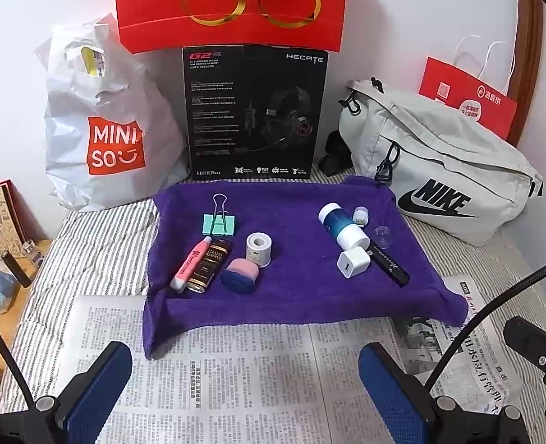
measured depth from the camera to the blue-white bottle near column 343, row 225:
13.7 in
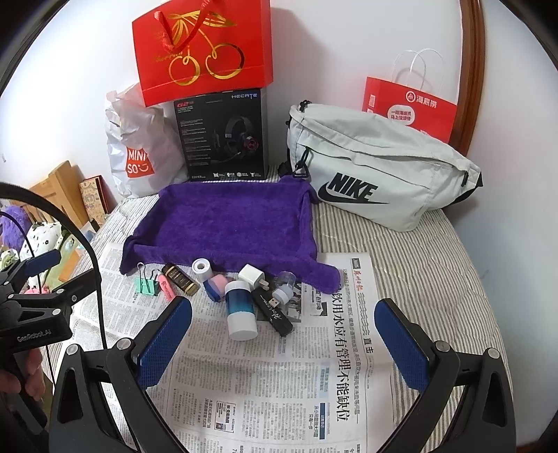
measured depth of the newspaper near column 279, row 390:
7.9 in
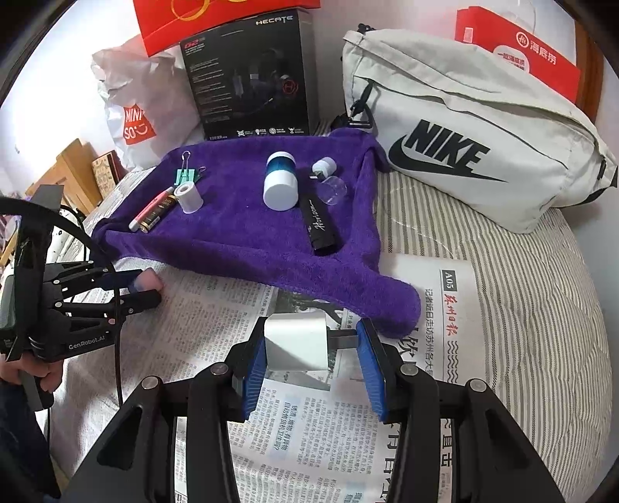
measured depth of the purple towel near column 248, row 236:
9.0 in
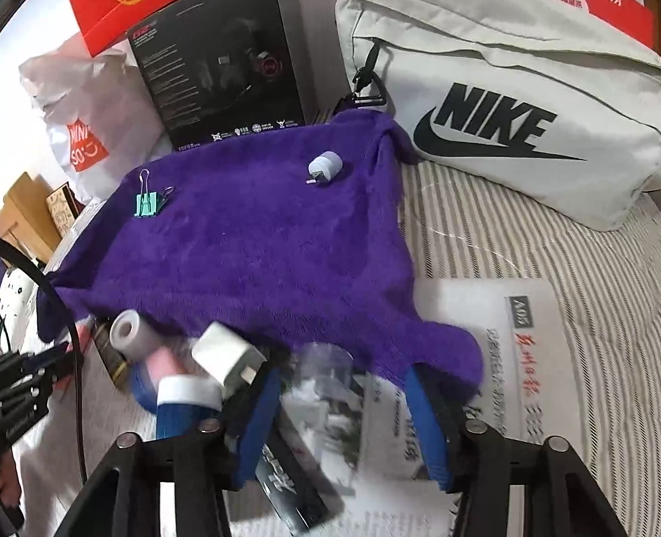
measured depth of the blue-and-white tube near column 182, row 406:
4.4 in
